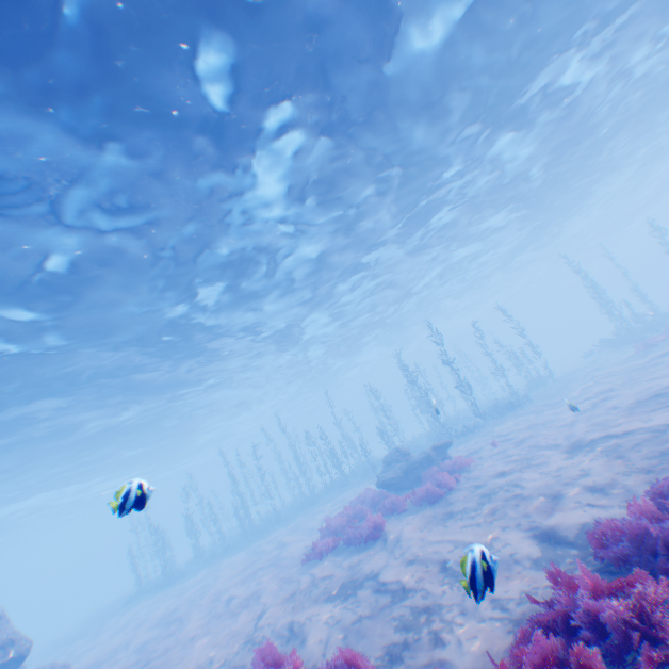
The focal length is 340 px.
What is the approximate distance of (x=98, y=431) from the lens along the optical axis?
27581mm

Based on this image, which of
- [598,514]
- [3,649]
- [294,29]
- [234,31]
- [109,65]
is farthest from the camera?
[3,649]

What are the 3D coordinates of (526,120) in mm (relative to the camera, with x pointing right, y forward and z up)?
(9529, 16864, 10583)

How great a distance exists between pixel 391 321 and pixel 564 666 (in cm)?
3634

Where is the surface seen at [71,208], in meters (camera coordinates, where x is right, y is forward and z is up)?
(-7.85, 10.25, 3.77)

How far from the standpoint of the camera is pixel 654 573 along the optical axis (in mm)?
3857

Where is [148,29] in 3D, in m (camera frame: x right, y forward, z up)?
(-4.06, 7.50, 6.67)

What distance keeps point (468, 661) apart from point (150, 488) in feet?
15.2

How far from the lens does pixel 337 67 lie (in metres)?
10.1

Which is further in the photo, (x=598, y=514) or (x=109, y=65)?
(x=109, y=65)

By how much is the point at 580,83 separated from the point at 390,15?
491 inches

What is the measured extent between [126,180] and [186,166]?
180cm

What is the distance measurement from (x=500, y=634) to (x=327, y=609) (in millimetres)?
4735

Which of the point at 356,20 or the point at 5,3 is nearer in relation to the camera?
the point at 5,3

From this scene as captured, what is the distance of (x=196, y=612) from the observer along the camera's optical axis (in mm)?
13649

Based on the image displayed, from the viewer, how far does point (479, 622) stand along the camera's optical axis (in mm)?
4958

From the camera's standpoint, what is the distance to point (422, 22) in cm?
1013

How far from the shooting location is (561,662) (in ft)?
11.3

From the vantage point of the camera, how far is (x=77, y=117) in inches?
328

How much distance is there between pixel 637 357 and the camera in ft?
61.1

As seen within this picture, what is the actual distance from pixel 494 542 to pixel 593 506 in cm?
199

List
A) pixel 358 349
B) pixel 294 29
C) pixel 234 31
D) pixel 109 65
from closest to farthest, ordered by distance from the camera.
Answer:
pixel 109 65 → pixel 234 31 → pixel 294 29 → pixel 358 349

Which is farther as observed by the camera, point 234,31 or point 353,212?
point 353,212
